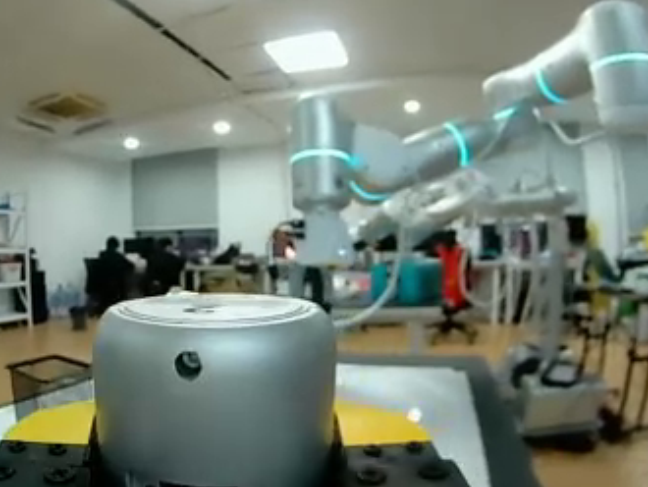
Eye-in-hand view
need distance the surface at column 216, row 246 to the probe @ column 215, row 470
[a] 1085 centimetres [b] 553 centimetres
b
Can you estimate how far the surface at column 122, row 242 is from the surface at column 126, row 279?
[a] 112 centimetres [b] 319 centimetres [c] 66 centimetres [d] 189 centimetres
c
If you stretched a string from the surface at column 42, row 291 straight to the surface at column 126, row 52, how long would it be?
[a] 336 centimetres [b] 97 centimetres [c] 147 centimetres [d] 222 centimetres
a
Quick one: depth of the surface at column 560, row 287?
[a] 60 centimetres [b] 201 centimetres [c] 110 centimetres
b
Give me the depth of the surface at column 350, row 162.
[a] 67 centimetres [b] 127 centimetres
a
Tell me the distance from the viewpoint to the probe @ column 215, row 470.
[a] 3 centimetres [b] 2 centimetres [c] 7 centimetres [d] 1 centimetre
c
How far does the surface at column 126, row 52 lie from the point of view of this shot?
[a] 463 centimetres [b] 109 centimetres [c] 286 centimetres [d] 177 centimetres
c
